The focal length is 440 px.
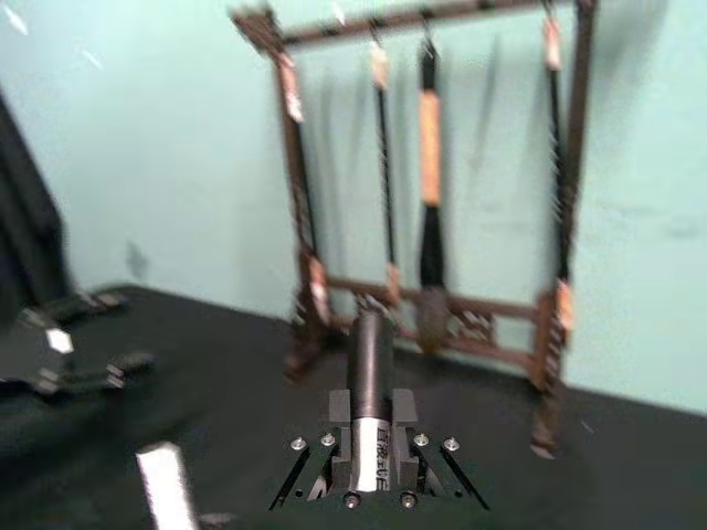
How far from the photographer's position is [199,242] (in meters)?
0.650

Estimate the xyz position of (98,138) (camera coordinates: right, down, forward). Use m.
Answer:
(-0.401, -0.202, 0.686)

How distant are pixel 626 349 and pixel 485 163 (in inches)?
8.01

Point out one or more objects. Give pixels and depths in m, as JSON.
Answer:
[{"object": "black marker", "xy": [370, 366], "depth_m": 0.164}]

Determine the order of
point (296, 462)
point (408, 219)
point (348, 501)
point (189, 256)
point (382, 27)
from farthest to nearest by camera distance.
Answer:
1. point (189, 256)
2. point (408, 219)
3. point (382, 27)
4. point (296, 462)
5. point (348, 501)

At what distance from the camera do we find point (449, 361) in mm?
471

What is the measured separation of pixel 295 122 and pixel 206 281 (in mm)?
374

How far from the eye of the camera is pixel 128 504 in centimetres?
34.7

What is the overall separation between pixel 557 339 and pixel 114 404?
448 mm

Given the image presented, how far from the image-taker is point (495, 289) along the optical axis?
423mm

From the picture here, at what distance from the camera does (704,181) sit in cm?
30.7

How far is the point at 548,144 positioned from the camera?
1.155ft

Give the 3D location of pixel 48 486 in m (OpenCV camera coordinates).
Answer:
(-0.262, 0.192, 0.374)

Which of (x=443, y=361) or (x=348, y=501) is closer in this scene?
(x=348, y=501)

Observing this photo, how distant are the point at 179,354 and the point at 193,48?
376mm

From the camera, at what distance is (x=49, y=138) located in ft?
2.497

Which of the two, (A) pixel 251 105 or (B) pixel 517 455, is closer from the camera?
(B) pixel 517 455

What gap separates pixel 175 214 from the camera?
658 mm
